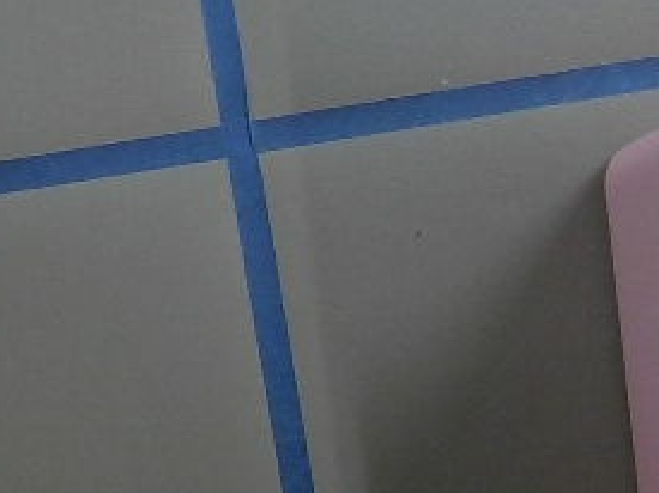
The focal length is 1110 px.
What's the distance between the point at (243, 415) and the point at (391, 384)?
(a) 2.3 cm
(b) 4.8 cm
b
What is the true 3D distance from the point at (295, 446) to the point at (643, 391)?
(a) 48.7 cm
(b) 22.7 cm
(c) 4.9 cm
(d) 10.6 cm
d
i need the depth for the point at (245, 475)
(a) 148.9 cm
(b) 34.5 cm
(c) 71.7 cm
b
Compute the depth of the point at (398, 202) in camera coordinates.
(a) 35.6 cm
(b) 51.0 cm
a
